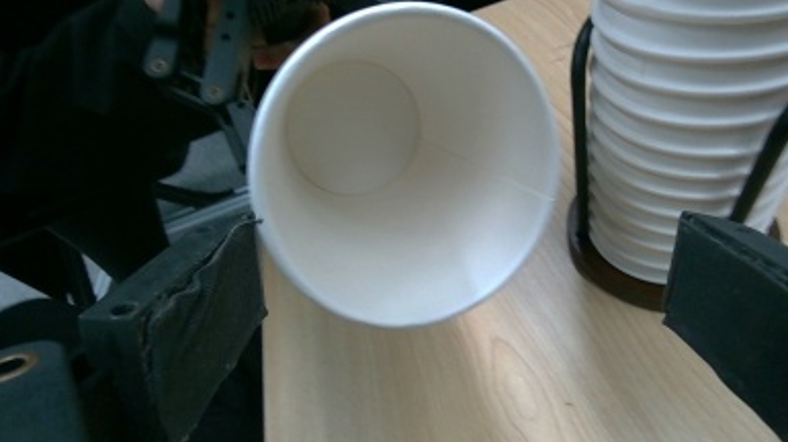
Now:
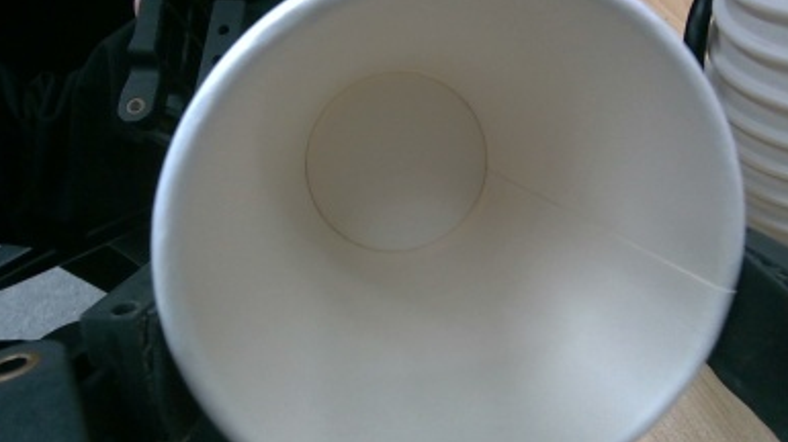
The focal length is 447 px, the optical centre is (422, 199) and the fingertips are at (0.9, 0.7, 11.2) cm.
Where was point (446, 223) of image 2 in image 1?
[390, 173]
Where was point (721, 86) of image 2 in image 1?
[597, 97]
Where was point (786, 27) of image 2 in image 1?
[631, 56]
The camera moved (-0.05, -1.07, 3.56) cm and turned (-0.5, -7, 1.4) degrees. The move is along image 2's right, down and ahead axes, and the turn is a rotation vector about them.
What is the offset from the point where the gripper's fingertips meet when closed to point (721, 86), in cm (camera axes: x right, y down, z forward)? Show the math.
In image 1: (597, 97)
Lens distortion: small
Without the rotation = (597, 97) rotated by (0.5, 7, -1.4) degrees = (661, 82)
Parallax in x = 661 - 721 = -60 px
Pixels from centre = 661 - 422 = 239 px
Depth = (focal length * move right - pixels from centre * move ahead) / parallax = (447 * (-0.05) - 239 * 3.56) / (-60) = (-22.35 - 850.84) / (-60) = -873.19 / (-60) = 14.6 cm
Right of the camera = (x - centre x) * depth / focal length = (721 - 422) * 14.6 / 447 = 9.8 cm
Down from the camera = (y - centre y) * depth / focal length = (86 - 199) * 14.6 / 447 = -3.7 cm
From the fingertips = (right, down, depth) - fingertips = (9.8, -3.7, 14.6) - (0.9, 0.7, 11.2) = (8.9, -4.4, 3.4) cm
Between the fingers? no
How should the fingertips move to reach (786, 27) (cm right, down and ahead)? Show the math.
In image 1: (631, 56)
Lens distortion: small
Without the rotation = (631, 56) rotated by (0.5, 7, -1.4) degrees = (699, 36)
Parallax in x = 699 - 786 = -87 px
Pixels from centre = 699 - 422 = 277 px
Depth = (focal length * move right - pixels from centre * move ahead) / parallax = (447 * (-0.05) - 277 * 3.56) / (-87) = (-22.35 - 986.12) / (-87) = -1008.47 / (-87) = 11.6 cm
Right of the camera ≈ 9.6 cm
Down from the camera ≈ -4.5 cm
From the fingertips = (right, down, depth) - fingertips = (9.6, -4.5, 11.6) - (0.9, 0.7, 11.2) = (8.7, -5.2, 0.4) cm
Between the fingers? no
